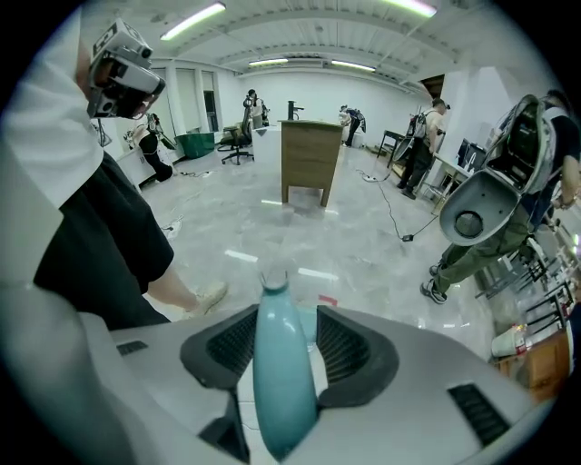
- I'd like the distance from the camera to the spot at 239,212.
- 4.2 feet
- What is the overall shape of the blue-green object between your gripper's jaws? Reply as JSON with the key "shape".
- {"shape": "bottle-like, with a rounded body tapering to a narrow neck"}
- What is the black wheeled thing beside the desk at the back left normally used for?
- It is an office chair, normally used for sitting on at a desk.
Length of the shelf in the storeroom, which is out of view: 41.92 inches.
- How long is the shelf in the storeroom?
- The shelf in the storeroom is 41.92 inches long.
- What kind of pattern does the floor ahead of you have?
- Marble-like veining
